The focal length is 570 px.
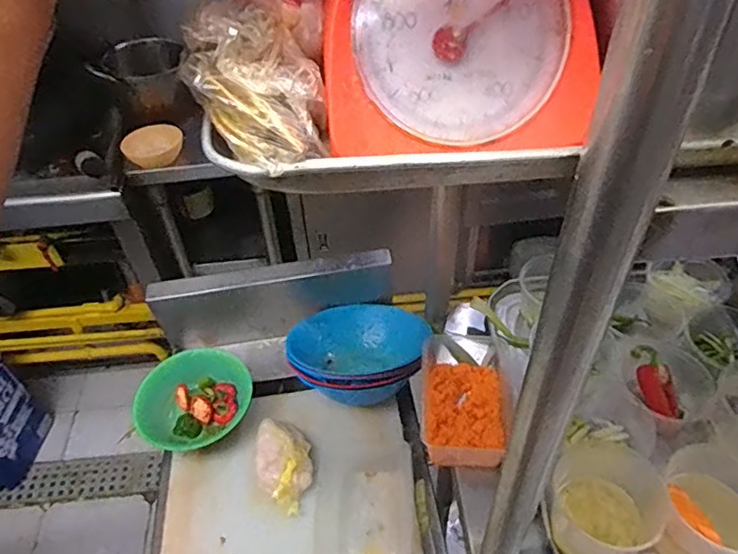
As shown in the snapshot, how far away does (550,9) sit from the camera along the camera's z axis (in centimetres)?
28.4

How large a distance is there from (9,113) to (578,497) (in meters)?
0.677

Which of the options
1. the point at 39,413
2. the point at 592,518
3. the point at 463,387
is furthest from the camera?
the point at 39,413

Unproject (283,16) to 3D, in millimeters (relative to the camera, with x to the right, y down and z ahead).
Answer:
(-46, -140, 307)

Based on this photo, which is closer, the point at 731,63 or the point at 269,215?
the point at 731,63

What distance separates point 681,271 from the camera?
88.7 centimetres

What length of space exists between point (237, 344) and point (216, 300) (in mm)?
84

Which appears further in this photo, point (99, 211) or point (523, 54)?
point (99, 211)

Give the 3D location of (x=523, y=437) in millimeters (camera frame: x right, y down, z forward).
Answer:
(114, 118, 419)

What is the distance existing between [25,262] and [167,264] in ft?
1.079

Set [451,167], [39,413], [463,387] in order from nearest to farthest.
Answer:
[451,167]
[463,387]
[39,413]

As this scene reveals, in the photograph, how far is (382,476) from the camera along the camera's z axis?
0.793m

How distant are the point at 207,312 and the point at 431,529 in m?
0.510

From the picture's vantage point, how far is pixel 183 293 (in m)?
0.895

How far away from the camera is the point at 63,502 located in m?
1.569

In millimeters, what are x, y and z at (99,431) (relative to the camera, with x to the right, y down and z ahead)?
(-810, 465, 1709)

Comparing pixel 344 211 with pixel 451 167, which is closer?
pixel 451 167

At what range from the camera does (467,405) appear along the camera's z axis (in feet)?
2.541

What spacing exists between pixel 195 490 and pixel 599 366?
0.594 metres

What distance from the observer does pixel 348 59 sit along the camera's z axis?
27.4 cm

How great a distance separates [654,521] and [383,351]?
444 millimetres

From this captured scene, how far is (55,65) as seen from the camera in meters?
1.400

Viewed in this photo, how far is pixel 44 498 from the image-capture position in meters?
1.569
